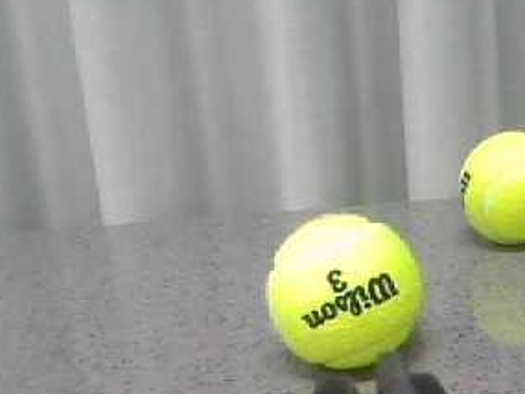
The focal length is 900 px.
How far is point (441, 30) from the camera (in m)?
0.638
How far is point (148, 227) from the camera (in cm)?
67.2
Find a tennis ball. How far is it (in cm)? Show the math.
Pixel: (347, 278)
Opposite edges: (268, 290), (422, 290)
Size in the image = 422 - 268 = 154 px
Actual size ~ 6.7 cm
Distance from the camera = focal length * actual size / size in the image = 900 * 6.7 / 154 = 39.2 cm
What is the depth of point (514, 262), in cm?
52.2
